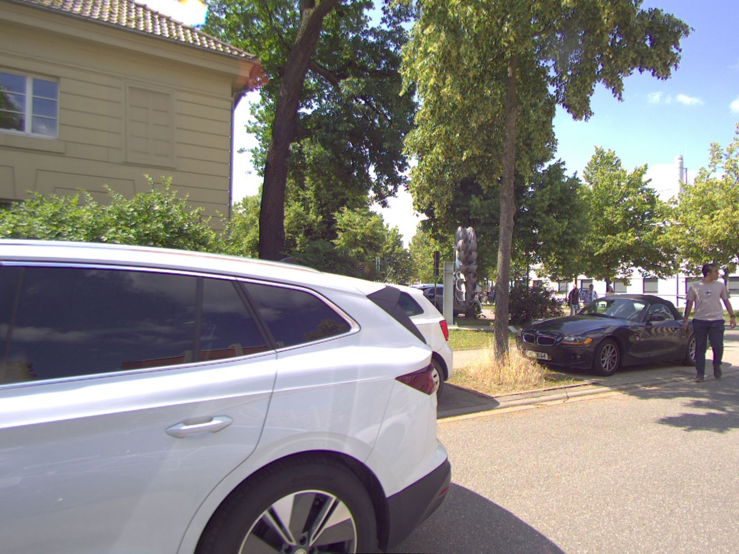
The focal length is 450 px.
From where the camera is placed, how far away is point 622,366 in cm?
771

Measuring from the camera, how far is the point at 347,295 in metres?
2.30

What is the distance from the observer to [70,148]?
12097mm

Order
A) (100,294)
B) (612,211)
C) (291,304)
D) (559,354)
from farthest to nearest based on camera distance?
(612,211)
(559,354)
(291,304)
(100,294)

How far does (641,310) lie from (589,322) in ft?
4.30

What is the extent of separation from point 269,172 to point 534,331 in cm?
1229

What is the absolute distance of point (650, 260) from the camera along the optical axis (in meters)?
25.4

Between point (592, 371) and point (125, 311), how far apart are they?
7.35 m

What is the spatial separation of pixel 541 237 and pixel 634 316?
7828 mm

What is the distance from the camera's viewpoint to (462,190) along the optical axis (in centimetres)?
1798

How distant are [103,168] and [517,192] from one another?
14157 millimetres

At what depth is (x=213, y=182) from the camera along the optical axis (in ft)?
44.9

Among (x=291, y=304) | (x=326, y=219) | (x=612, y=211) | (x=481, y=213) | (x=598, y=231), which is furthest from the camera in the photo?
(x=326, y=219)

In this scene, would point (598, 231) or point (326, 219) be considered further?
point (326, 219)

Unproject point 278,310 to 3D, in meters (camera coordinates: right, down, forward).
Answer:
(-0.43, 0.15, 2.15)

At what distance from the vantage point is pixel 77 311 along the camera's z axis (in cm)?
170

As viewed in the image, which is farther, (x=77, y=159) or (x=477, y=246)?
(x=477, y=246)

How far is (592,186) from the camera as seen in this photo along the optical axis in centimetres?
2546

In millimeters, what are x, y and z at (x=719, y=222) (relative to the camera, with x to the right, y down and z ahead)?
(15104, -2278, 19044)

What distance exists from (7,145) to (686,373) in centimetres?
1543

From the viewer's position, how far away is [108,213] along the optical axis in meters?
7.87

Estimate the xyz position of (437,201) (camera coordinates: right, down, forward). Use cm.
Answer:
(114, -122, 757)

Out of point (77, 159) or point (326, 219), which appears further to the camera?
point (326, 219)
